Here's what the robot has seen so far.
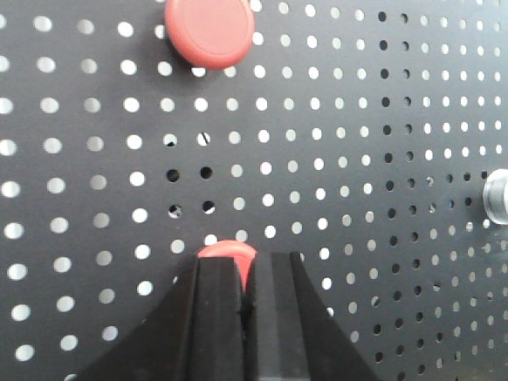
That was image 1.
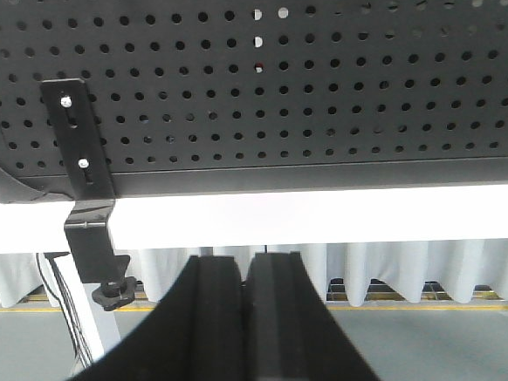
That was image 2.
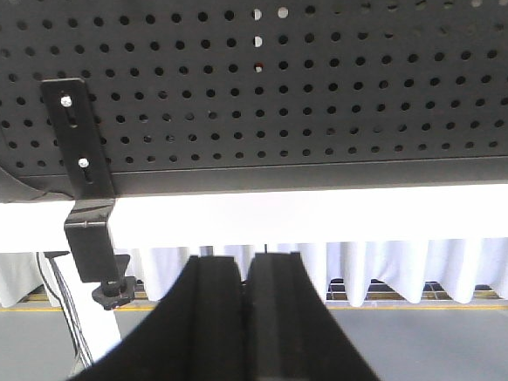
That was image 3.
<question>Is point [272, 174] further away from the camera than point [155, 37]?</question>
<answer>Yes.</answer>
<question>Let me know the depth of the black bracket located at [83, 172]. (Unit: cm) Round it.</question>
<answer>It's roughly 31 cm from the lens.</answer>
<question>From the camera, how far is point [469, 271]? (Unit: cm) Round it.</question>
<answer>Somewhere near 124 cm.</answer>
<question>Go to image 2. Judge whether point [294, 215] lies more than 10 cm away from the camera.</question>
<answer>Yes.</answer>
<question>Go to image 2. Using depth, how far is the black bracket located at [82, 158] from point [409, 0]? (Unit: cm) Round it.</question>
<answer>approx 23 cm</answer>
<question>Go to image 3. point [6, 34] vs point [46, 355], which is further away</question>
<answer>Point [46, 355] is more distant.</answer>
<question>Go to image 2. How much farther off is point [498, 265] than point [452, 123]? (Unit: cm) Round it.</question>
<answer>Roughly 98 cm farther from the camera.</answer>
